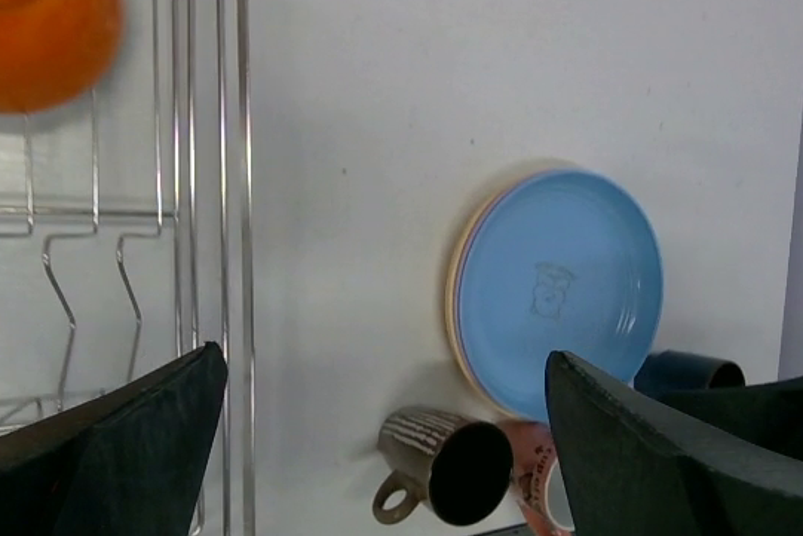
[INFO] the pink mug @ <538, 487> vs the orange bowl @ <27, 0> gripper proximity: the orange bowl
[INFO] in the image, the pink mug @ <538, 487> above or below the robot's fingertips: below
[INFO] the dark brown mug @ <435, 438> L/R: right
